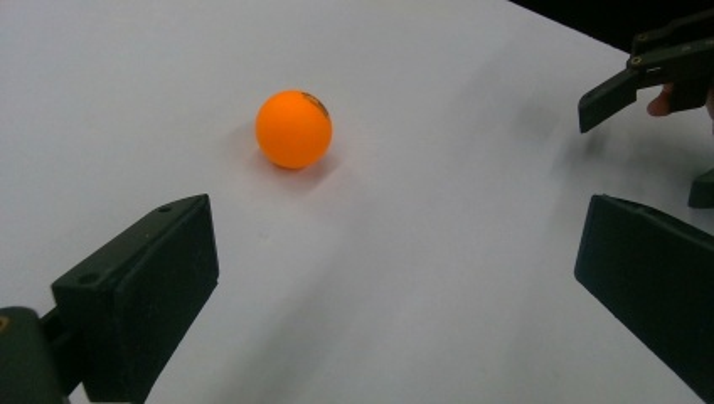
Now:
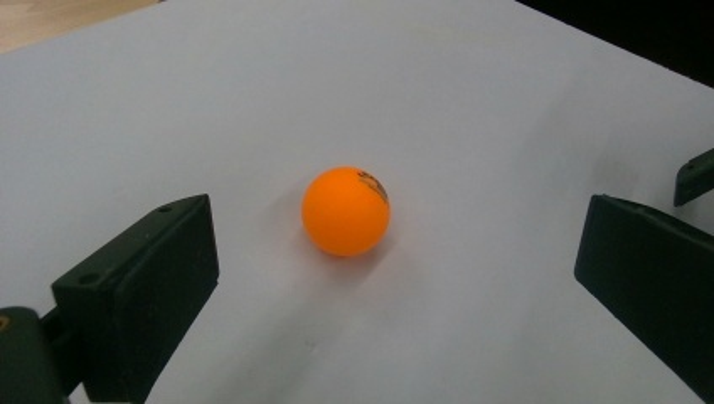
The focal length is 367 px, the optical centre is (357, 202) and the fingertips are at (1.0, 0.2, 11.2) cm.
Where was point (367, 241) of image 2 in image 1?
[314, 153]
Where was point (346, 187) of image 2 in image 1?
[291, 105]
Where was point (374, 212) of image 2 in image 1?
[317, 125]
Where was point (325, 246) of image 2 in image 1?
[277, 159]
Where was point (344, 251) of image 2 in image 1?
[293, 163]
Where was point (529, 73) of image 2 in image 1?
[466, 37]
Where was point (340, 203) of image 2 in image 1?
[287, 117]
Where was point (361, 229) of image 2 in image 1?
[305, 139]
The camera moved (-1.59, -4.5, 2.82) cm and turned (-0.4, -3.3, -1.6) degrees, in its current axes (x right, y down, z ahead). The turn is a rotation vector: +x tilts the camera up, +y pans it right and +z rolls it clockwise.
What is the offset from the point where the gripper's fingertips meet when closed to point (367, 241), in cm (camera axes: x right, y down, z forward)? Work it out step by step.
Match in image 1: (314, 153)
Lens distortion: small
Without the rotation = (314, 153) rotated by (0.4, 3.3, 1.6) degrees = (337, 150)
Shift in y = 150 − 241 = -91 px
Pixels from centre = 150 − 202 = -52 px
Depth = (focal length × move down − pixels from centre × move ahead) / shift = (367 × (-4.5) − (-52) × 2.82) / (-91) = (-1651.5 − (-146.64)) / (-91) = -1504.86 / (-91) = 16.5 cm
Right of the camera = (x − centre x) × depth / focal length = (367 − 357) × 16.5 / 367 = 0.4 cm
Down from the camera = (y − centre y) × depth / focal length = (241 − 202) × 16.5 / 367 = 1.8 cm
Offset = (right, down, depth) − fingertips = (0.4, 1.8, 16.5) − (1.0, 0.2, 11.2) = (-0.6, 1.6, 5.3) cm
Between the fingers? no
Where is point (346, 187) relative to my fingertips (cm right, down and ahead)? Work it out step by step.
Match in image 1: (291, 105)
Lens distortion: small
Without the rotation = (291, 105) rotated by (0.4, 3.3, 1.6) degrees = (315, 102)
Shift in y = 102 − 187 = -85 px
Pixels from centre = 102 − 202 = -100 px
Depth = (focal length × move down − pixels from centre × move ahead) / shift = (367 × (-4.5) − (-100) × 2.82) / (-85) = (-1651.5 − (-282)) / (-85) = -1369.5 / (-85) = 16.1 cm
Right of the camera = (x − centre x) × depth / focal length = (346 − 357) × 16.1 / 367 = -0.5 cm
Down from the camera = (y − centre y) × depth / focal length = (187 − 202) × 16.1 / 367 = -0.7 cm
Offset = (right, down, depth) − fingertips = (-0.5, -0.7, 16.1) − (1.0, 0.2, 11.2) = (-1.5, -0.9, 4.9) cm
Between the fingers? no
